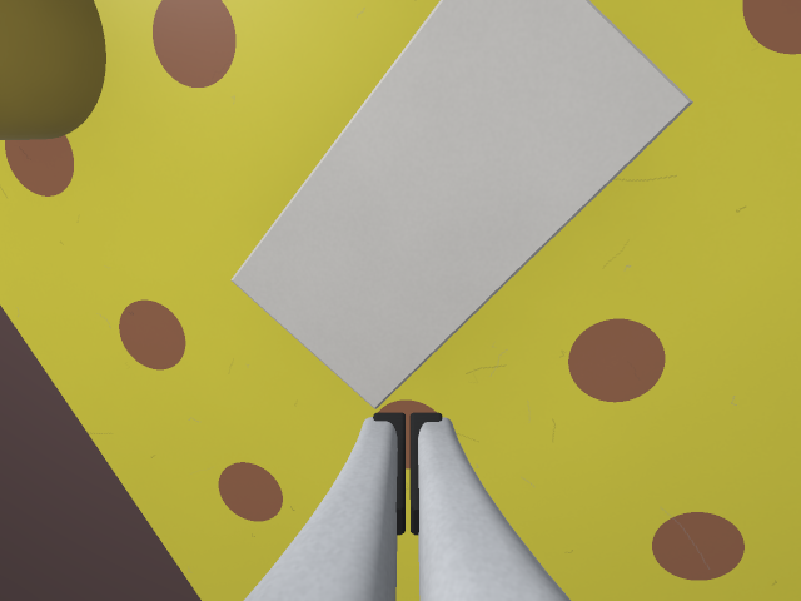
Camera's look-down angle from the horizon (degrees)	71
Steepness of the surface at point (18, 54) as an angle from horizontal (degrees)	87
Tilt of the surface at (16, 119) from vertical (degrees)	4
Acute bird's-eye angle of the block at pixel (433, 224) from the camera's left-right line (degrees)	49
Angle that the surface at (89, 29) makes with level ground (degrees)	85
